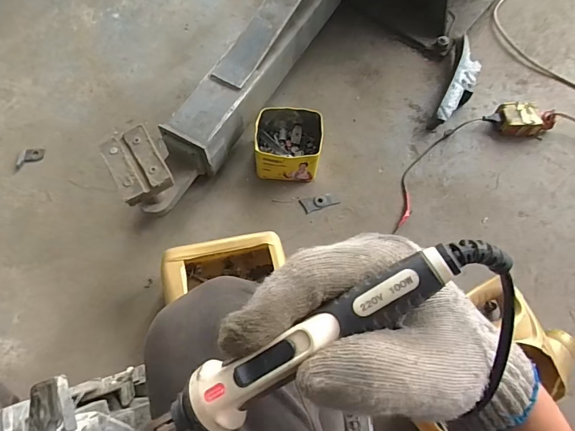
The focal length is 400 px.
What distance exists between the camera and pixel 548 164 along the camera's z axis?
0.898m

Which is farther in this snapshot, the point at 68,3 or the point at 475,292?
the point at 68,3

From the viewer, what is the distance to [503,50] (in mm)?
1051

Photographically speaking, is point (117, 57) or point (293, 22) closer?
point (293, 22)

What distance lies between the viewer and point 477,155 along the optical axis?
0.899 m

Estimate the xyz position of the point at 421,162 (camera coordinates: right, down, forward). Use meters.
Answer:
(0.298, -0.117, 0.884)

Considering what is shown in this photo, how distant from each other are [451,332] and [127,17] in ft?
3.711

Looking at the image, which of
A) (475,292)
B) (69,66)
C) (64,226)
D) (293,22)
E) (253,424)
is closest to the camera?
(253,424)

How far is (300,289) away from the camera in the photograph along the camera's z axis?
0.532 ft

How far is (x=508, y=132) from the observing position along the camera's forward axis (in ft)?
2.993

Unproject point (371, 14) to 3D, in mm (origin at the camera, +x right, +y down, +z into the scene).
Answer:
(220, -527, 1042)

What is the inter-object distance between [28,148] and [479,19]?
3.806ft

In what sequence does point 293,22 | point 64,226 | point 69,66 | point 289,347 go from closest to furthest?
point 289,347
point 64,226
point 293,22
point 69,66

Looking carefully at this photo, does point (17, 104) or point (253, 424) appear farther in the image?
point (17, 104)

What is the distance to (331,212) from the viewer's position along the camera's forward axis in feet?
2.690

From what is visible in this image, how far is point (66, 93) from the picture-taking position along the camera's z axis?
914 mm

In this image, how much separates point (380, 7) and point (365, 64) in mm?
174

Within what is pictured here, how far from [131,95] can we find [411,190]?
2.183 ft

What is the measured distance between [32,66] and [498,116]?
110.4 cm

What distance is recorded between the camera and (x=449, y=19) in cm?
105.0

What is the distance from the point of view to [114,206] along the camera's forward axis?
796mm

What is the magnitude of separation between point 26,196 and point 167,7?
1.988ft

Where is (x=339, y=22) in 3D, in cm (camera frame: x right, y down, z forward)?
(13.4, -49.9, 102.9)
